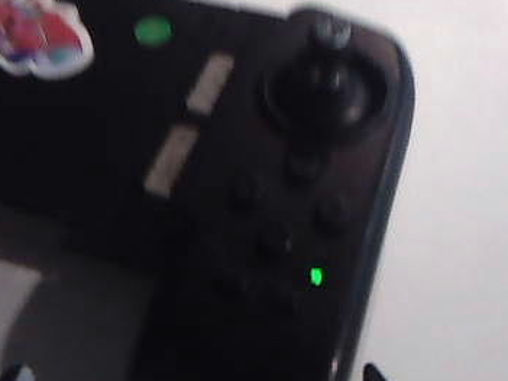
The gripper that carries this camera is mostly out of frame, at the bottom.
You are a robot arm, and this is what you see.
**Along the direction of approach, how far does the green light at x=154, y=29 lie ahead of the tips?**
Estimated 104 millimeters.

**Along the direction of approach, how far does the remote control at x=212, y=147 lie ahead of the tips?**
Estimated 60 millimeters.

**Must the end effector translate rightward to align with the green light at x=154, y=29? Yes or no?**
no

